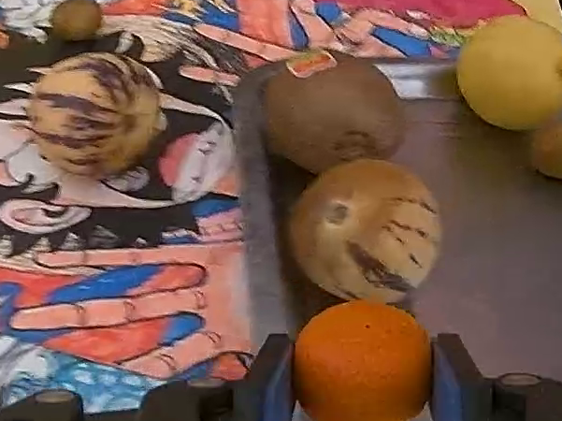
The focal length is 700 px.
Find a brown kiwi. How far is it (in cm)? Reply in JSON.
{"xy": [332, 107], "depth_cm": 26.5}
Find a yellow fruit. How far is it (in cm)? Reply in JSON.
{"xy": [519, 73], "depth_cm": 30.5}
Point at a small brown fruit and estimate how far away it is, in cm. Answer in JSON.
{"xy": [560, 149], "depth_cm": 30.2}
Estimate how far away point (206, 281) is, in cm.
23.7
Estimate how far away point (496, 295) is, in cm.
24.9
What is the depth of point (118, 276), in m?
0.229
